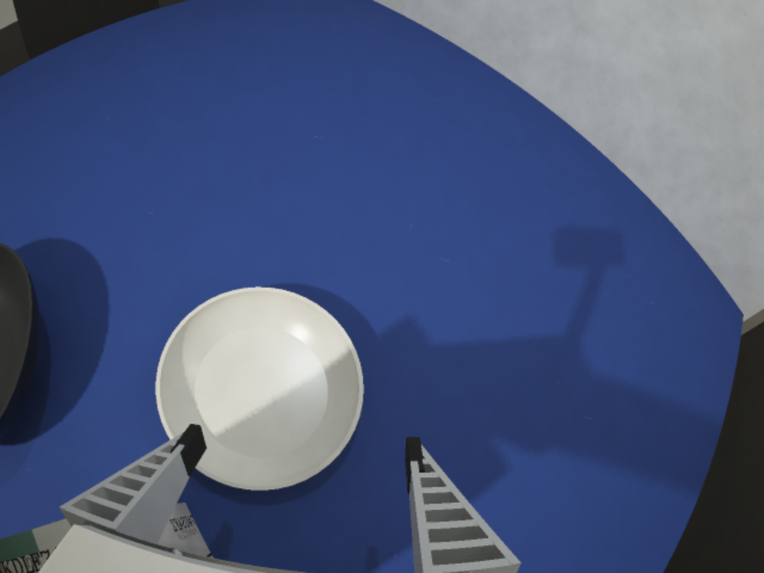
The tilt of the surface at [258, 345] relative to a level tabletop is 0°.
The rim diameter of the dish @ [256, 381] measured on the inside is 13.7 cm.
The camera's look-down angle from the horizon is 58°.
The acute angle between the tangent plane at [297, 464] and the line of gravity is 48°.
